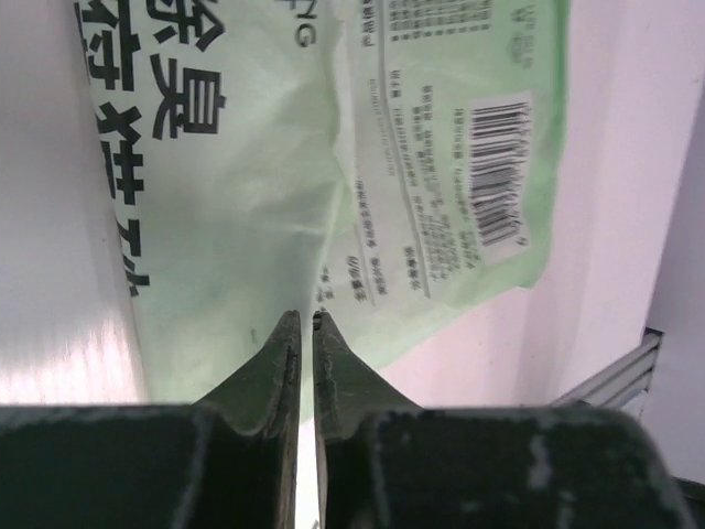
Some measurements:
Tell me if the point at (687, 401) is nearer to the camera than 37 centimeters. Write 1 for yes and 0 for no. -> 0
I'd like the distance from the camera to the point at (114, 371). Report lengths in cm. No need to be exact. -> 15
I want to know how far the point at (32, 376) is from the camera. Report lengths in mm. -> 135
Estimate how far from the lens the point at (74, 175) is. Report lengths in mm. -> 132
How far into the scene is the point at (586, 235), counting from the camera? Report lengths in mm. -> 393
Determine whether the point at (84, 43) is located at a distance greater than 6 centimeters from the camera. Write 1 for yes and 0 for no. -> 1
